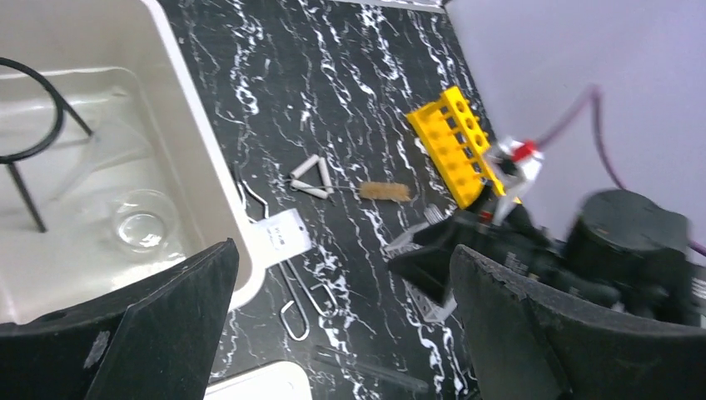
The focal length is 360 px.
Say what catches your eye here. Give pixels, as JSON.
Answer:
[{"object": "black ring stand", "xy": [26, 125]}, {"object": "clear glass beaker", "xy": [137, 223]}]

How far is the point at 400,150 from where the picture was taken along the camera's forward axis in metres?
0.624

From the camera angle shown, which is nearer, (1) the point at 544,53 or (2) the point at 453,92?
(2) the point at 453,92

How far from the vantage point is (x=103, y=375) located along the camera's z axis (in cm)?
6.8

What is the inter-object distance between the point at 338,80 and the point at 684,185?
1.962 feet

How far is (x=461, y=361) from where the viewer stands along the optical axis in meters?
0.575

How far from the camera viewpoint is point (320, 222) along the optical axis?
50.5 centimetres

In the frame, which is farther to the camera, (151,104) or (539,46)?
(539,46)

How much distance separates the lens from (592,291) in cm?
27.5

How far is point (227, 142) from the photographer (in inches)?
18.31

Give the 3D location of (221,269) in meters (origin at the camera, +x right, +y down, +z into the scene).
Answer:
(-0.045, 0.024, 0.130)

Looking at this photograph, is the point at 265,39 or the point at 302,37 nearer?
the point at 265,39

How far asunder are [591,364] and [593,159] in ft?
2.497

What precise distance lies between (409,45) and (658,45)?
1.341ft

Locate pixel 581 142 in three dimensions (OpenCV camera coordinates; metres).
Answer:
(0.455, -0.119, 0.690)

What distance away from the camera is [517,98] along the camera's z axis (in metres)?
0.766

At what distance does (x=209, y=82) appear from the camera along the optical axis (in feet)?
1.550

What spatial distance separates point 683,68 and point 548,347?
72.9 centimetres
